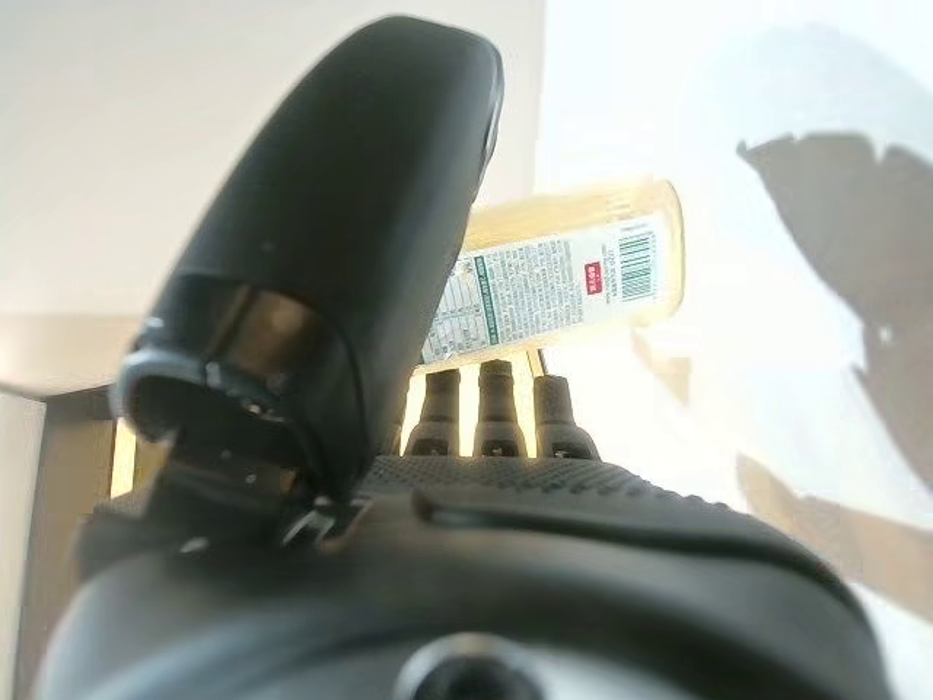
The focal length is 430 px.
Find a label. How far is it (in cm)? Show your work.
Pixel: (513, 292)
Edges: (532, 239), (553, 330)
Apparent span = √((553 − 532)² + (330 − 239)²) = 93 px
True span ≈ 3.9 cm
Distance from the camera = focal length × true span / apparent span = 430 × 3.9 / 93 = 18.0 cm
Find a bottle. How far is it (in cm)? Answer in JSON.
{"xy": [551, 269], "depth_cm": 17.4}
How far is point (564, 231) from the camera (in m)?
0.171
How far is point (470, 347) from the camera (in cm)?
18.0
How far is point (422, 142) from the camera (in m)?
0.063
